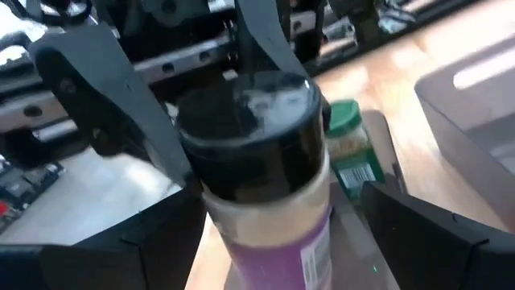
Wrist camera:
Which image half, right or left, should the arm drop a lid in so it shares a side with the green-lidded jar?
Options: right | left
right
Would a stick that only spans the distance from the camera to the green-lidded jar be long enough to touch the black lid from the camera?
Options: yes | no
yes
If x-coordinates increased from the right edge toward the left edge, would the green-lidded jar have a lower x-coordinate than the black lid?
Options: yes | no
yes
